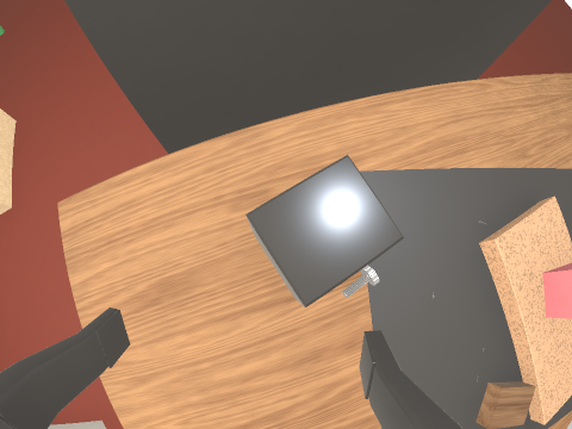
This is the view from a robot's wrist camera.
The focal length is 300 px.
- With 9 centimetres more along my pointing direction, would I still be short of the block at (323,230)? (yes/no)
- no
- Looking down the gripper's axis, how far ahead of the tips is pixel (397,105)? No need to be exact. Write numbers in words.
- sixteen centimetres
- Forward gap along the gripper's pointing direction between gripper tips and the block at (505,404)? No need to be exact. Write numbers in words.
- five centimetres
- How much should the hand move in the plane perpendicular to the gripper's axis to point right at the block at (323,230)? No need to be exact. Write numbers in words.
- three centimetres to the right; three centimetres up
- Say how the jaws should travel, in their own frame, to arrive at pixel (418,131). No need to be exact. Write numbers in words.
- eleven centimetres to the right; seven centimetres up; fifteen centimetres forward
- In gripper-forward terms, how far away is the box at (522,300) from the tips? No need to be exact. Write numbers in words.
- eight centimetres
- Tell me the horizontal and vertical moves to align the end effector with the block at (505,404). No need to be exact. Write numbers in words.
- eighteen centimetres to the right; twelve centimetres down
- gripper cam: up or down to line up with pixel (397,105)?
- up
